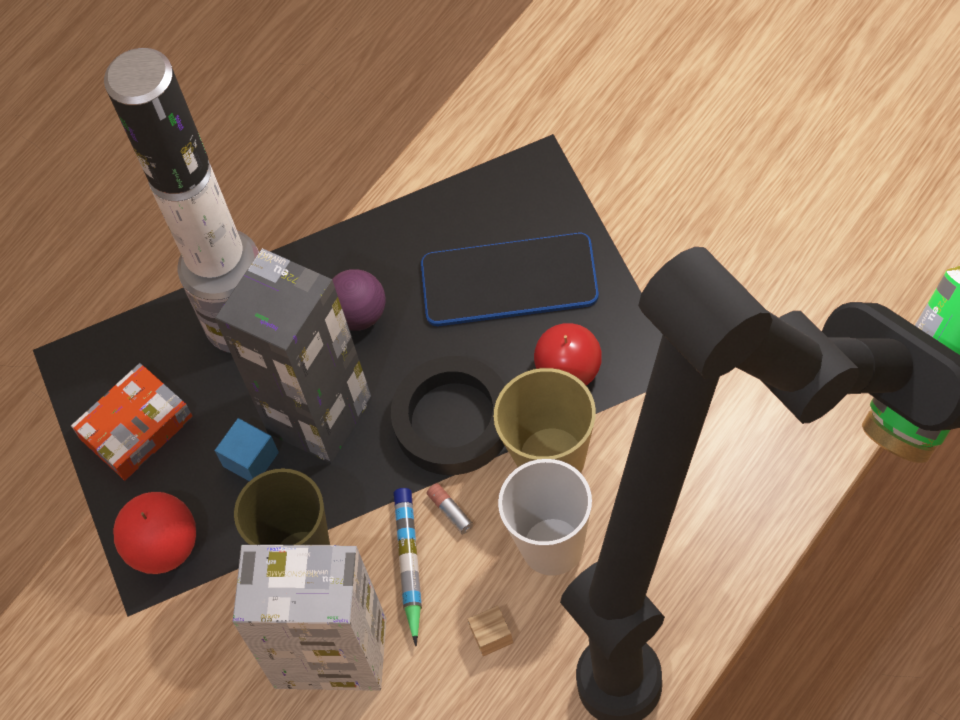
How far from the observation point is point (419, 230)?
70.42 inches

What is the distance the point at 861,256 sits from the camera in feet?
5.672

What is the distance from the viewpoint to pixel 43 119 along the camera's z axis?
9.567 ft

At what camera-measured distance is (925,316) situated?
1.458 metres

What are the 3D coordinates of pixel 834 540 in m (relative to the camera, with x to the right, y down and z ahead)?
(0.467, 0.238, 2.468)

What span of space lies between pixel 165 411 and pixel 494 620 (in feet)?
1.189

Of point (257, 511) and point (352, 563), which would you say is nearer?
point (352, 563)

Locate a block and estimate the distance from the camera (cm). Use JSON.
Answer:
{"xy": [490, 630], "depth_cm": 156.9}

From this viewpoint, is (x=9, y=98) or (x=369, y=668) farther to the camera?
(x=9, y=98)

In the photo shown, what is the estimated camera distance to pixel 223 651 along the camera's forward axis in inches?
63.40

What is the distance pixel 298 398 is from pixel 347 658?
22.3cm

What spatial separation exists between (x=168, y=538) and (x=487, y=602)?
0.913 ft

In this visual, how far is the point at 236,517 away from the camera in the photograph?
5.081 feet

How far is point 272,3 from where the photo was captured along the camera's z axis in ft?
9.772

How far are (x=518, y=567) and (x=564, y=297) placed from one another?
26.5 cm

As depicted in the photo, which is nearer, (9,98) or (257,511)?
(257,511)

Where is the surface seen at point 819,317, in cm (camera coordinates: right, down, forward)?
(30.9, -3.9, 170.4)

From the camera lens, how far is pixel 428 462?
165.1 cm
